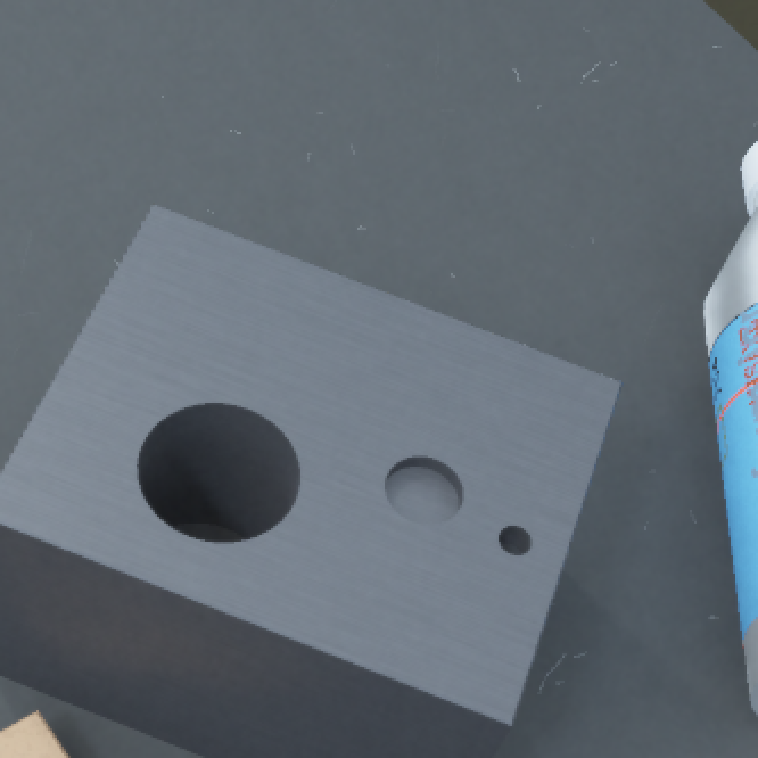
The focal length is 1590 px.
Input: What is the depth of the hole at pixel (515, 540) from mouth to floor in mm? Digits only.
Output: 8
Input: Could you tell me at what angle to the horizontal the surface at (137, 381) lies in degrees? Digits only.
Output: 0
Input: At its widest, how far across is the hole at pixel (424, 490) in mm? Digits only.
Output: 17
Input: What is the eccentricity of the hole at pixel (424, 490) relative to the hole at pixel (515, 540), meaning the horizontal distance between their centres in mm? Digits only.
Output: 22
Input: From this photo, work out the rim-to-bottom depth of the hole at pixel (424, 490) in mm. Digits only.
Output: 4
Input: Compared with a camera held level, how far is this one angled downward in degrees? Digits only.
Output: 54
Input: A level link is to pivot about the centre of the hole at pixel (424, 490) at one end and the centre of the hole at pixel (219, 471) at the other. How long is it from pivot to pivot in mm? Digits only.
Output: 43
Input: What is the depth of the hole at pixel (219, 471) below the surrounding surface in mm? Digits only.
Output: 51
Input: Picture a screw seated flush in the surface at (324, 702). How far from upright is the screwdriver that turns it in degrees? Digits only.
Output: 90
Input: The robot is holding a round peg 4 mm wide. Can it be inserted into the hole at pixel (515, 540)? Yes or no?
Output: yes
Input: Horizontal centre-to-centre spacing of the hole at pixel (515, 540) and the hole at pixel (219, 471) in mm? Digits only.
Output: 63
